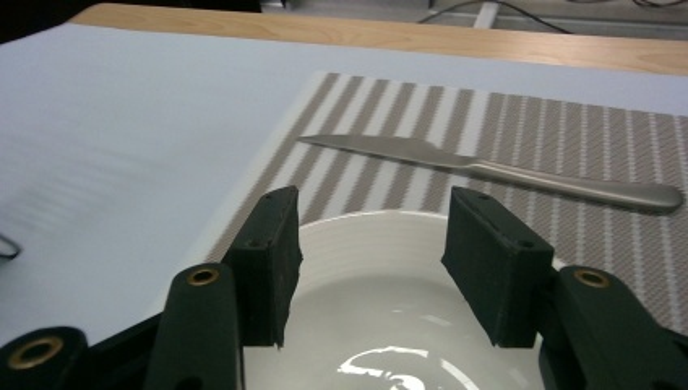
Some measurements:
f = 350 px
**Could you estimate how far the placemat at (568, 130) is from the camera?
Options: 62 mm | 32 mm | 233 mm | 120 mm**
233 mm

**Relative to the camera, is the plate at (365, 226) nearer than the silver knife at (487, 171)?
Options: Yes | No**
Yes

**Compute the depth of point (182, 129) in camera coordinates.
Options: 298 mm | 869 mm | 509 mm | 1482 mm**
298 mm

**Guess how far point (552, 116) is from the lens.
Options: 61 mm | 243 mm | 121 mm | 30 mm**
243 mm

